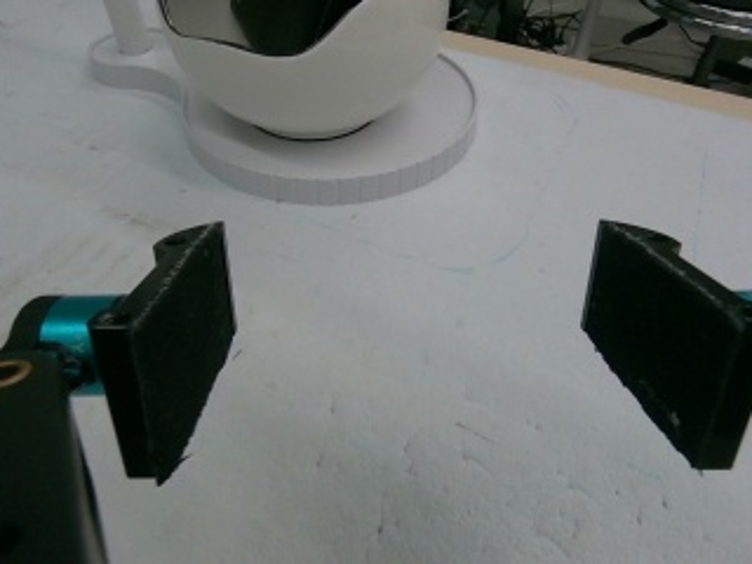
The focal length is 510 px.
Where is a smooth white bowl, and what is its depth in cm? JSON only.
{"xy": [311, 95], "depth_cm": 21.5}
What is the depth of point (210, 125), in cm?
26.8
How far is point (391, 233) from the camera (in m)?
0.232
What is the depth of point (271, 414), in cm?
17.3
